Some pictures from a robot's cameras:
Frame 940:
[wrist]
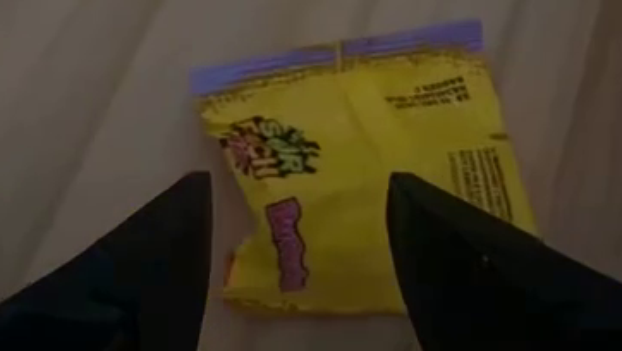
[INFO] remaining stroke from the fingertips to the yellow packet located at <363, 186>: 0.021 metres
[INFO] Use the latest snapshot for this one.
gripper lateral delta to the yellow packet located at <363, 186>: 0.016 metres right
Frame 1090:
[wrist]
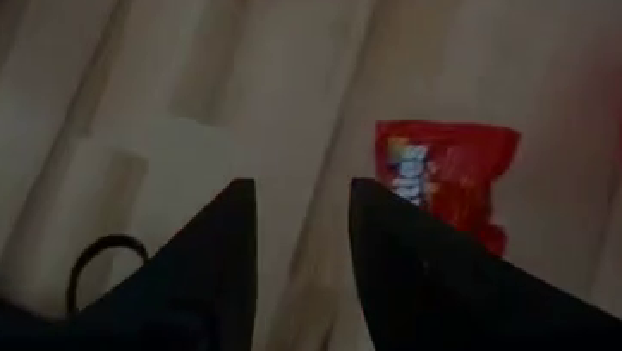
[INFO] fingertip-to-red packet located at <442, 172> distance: 0.178 metres
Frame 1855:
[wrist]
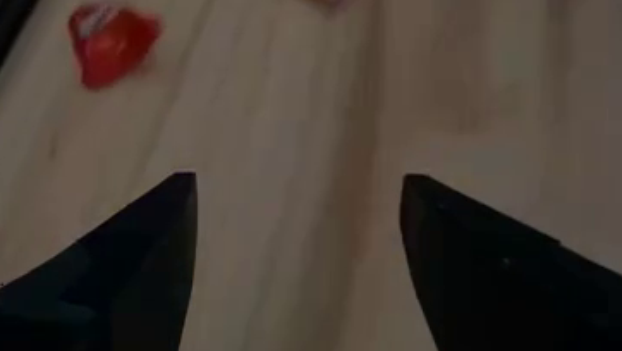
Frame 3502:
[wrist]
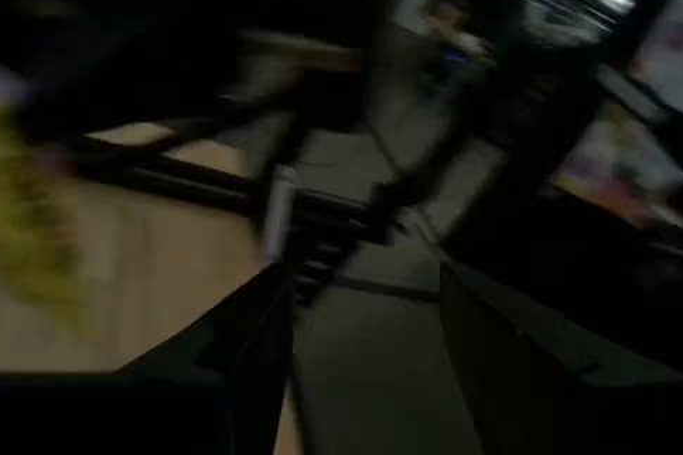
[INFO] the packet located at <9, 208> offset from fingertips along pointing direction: 0.038 metres
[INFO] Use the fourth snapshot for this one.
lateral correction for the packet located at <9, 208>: Left
